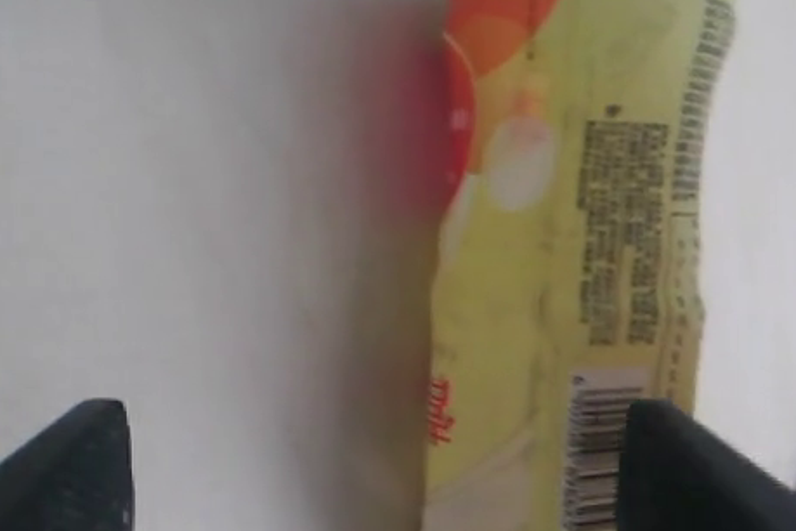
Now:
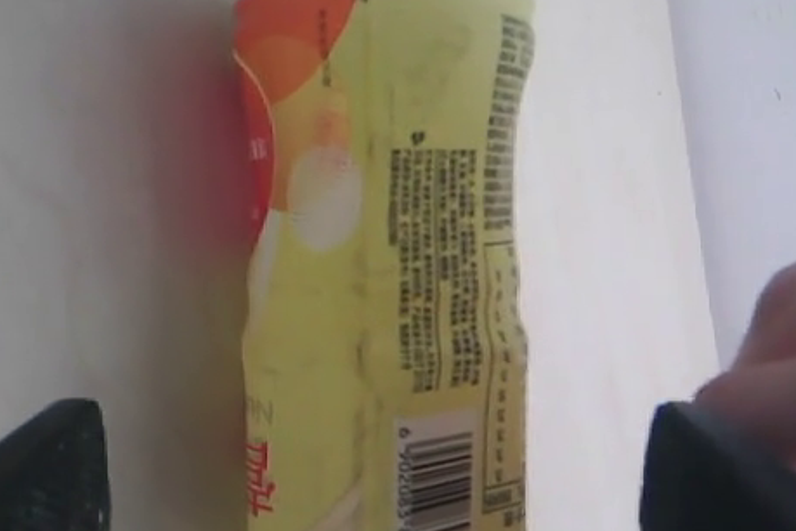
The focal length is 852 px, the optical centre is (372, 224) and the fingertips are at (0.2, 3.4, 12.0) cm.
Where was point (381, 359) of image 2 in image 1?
[561, 312]
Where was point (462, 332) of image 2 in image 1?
[641, 294]
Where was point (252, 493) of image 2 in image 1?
[432, 425]
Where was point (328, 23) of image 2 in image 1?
[538, 3]
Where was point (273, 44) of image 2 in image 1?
[482, 23]
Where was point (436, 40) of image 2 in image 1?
[639, 19]
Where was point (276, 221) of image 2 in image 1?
[471, 183]
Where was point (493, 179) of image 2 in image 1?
[683, 153]
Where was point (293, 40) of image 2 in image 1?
[503, 19]
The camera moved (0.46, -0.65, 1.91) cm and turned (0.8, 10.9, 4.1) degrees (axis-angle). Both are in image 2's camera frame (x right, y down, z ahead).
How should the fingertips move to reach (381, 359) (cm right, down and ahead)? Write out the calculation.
Same point in image 1: (561, 312)
Lens distortion: small
Without the rotation = (561, 312) rotated by (-0.8, -10.9, -4.1) degrees = (402, 314)
Parallax in y = 314 − 359 = -45 px
Pixels from centre = 314 − 224 = 90 px
Depth = (focal length × move down − pixels from centre × move ahead) / parallax = (852 × (-0.65) − 90 × 1.91) / (-45) = (-553.8 − 171.9) / (-45) = -725.7 / (-45) = 16.1 cm
Right of the camera = (x − centre x) × depth / focal length = (381 − 372) × 16.1 / 852 = 0.2 cm
Down from the camera = (y − centre y) × depth / focal length = (359 − 224) × 16.1 / 852 = 2.6 cm
From the fingertips = (right, down, depth) − fingertips = (0.2, 2.6, 16.1) − (0.2, 3.4, 12.0) = (0.0, -0.8, 4.1) cm
If I closed now, would that point be between the fingertips? no
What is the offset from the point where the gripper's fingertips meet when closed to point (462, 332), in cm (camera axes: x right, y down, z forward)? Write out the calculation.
Same point in image 1: (641, 294)
Lens distortion: small
Without the rotation = (641, 294) rotated by (-0.8, -10.9, -4.1) degrees = (476, 290)
Parallax in y = 290 − 332 = -42 px
Pixels from centre = 290 − 224 = 66 px
Depth = (focal length × move down − pixels from centre × move ahead) / parallax = (852 × (-0.65) − 66 × 1.91) / (-42) = (-553.8 − 126.06) / (-42) = -679.86 / (-42) = 16.2 cm
Right of the camera = (x − centre x) × depth / focal length = (462 − 372) × 16.2 / 852 = 1.7 cm
Down from the camera = (y − centre y) × depth / focal length = (332 − 224) × 16.2 / 852 = 2.1 cm
From the fingertips = (right, down, depth) − fingertips = (1.7, 2.1, 16.2) − (0.2, 3.4, 12.0) = (1.5, -1.3, 4.2) cm
If I closed now, would that point be between the fingertips? no
